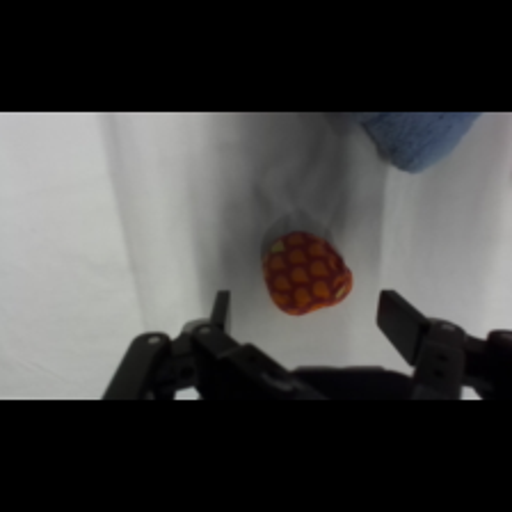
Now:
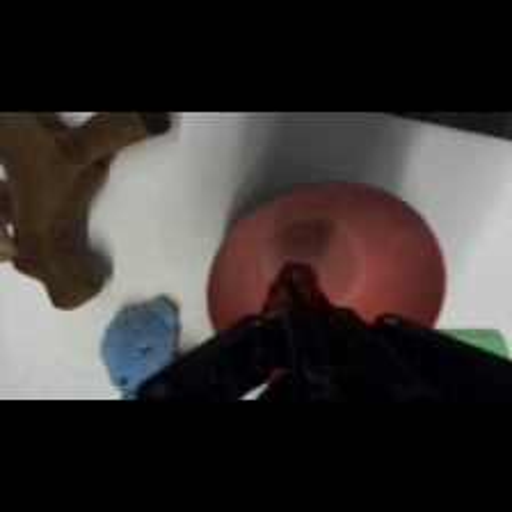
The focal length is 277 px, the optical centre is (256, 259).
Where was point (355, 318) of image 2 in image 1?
on the gripper
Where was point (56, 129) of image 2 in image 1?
out of view
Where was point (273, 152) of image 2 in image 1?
out of view
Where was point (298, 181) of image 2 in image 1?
out of view
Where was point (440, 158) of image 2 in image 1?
out of view
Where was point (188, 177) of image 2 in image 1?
out of view
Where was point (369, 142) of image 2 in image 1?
out of view
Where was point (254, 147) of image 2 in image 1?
out of view
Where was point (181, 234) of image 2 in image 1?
out of view
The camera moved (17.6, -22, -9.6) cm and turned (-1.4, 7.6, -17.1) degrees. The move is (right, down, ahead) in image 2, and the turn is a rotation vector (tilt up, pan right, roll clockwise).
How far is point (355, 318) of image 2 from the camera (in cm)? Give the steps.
Match in image 1: it moves with the camera, so can't triangulate
Depth ≈ 11.5 cm
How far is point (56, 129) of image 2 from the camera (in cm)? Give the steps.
Match in image 1: out of view, so can't triangulate
Depth ≈ 19.0 cm
